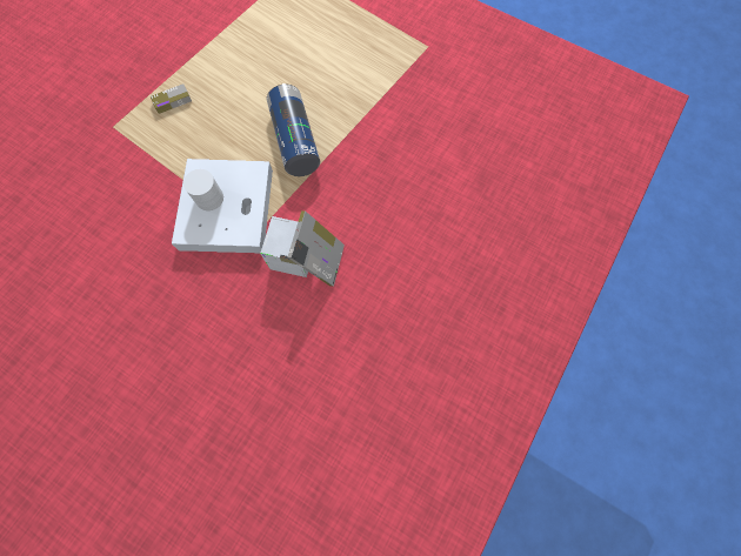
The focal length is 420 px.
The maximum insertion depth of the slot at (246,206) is 2.2 cm.
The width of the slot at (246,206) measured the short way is 1.3 cm.
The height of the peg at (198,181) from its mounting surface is 4.5 cm.
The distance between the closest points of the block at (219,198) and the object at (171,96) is 11.8 cm.
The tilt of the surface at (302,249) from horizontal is 61 deg.
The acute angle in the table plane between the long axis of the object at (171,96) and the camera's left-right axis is 27 deg.
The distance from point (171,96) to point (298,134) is 23.4 cm.
